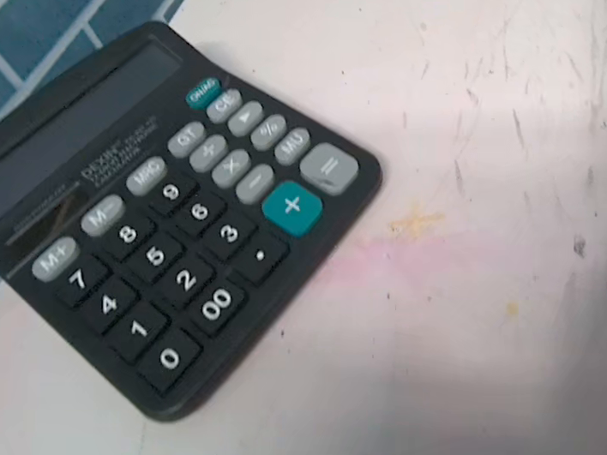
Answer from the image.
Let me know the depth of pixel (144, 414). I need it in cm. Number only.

20.3

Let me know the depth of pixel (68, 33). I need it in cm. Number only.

39.9

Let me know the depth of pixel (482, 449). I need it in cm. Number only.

16.9

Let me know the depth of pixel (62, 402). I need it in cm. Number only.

23.8

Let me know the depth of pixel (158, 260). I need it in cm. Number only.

23.1

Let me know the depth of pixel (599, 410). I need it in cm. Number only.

16.1

